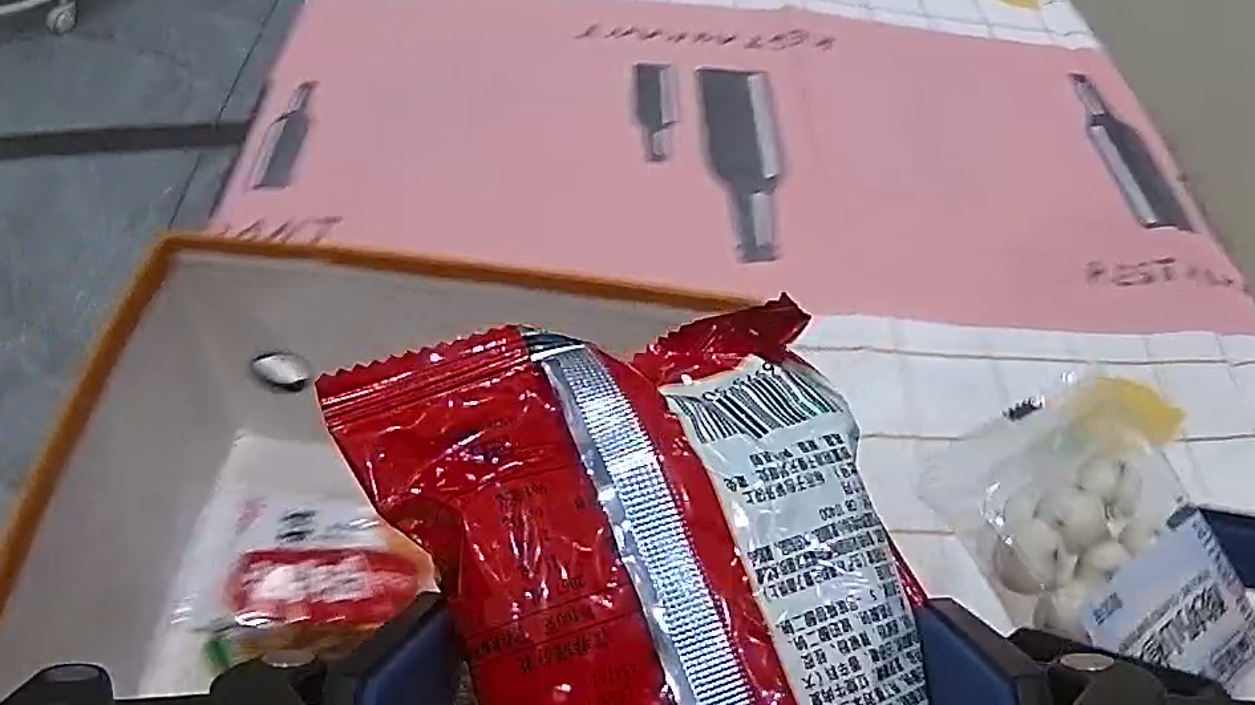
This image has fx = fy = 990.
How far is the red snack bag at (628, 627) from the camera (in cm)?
14.2
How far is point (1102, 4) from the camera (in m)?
0.746
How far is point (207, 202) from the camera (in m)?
1.023
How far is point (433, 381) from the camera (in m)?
0.148
